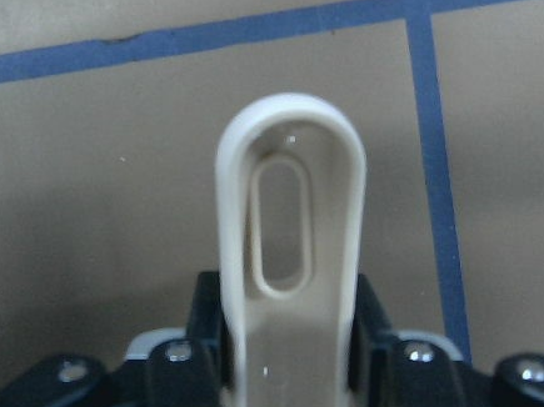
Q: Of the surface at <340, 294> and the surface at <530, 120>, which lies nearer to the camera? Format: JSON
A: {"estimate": "surface at <340, 294>"}
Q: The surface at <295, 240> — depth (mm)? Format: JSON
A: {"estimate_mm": 223}
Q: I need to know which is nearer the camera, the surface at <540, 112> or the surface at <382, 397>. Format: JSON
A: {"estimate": "surface at <382, 397>"}
